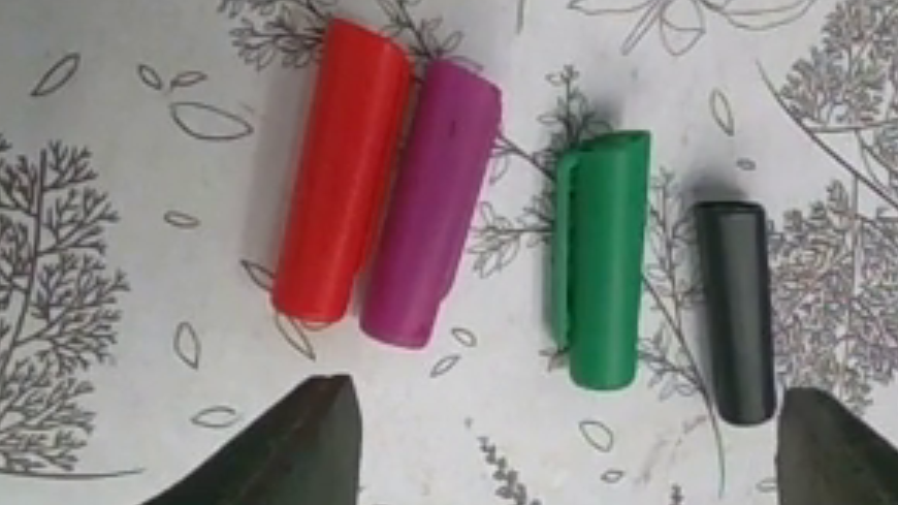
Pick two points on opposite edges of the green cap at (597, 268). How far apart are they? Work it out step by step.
Physical span ≈ 4.1 cm
Opposite edges: (592, 389), (604, 135)
Apparent span = √((604 − 592)² + (389 − 135)²) = 254 px
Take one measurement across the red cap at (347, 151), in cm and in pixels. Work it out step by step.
Physical span ≈ 4.1 cm
Opposite edges: (312, 323), (373, 32)
Apparent span = √((373 − 312)² + (323 − 32)²) = 297 px
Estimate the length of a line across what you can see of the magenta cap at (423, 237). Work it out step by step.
Physical span ≈ 4.1 cm
Opposite edges: (393, 345), (470, 71)
Apparent span = √((470 − 393)² + (345 − 71)²) = 285 px
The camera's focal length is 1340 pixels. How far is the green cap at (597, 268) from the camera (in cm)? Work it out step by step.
Distance = focal length × physical span ÷ apparent span = 1340 × 4.1 ÷ 254 = 21.6 cm
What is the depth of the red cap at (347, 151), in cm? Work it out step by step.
Distance = focal length × physical span ÷ apparent span = 1340 × 4.1 ÷ 297 = 18.5 cm
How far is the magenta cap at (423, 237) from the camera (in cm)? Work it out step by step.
Distance = focal length × physical span ÷ apparent span = 1340 × 4.1 ÷ 285 = 19.3 cm
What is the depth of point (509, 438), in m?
0.22
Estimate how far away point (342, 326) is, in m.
0.20
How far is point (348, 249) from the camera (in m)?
0.19
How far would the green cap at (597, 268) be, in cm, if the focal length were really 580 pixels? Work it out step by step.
Distance = focal length × physical span ÷ apparent span = 580 × 4.1 ÷ 254 = 9.4 cm
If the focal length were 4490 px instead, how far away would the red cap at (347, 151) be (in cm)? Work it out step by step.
Distance = focal length × physical span ÷ apparent span = 4490 × 4.1 ÷ 297 = 62.0 cm
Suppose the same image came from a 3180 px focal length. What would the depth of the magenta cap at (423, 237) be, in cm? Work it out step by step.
Distance = focal length × physical span ÷ apparent span = 3180 × 4.1 ÷ 285 = 45.7 cm
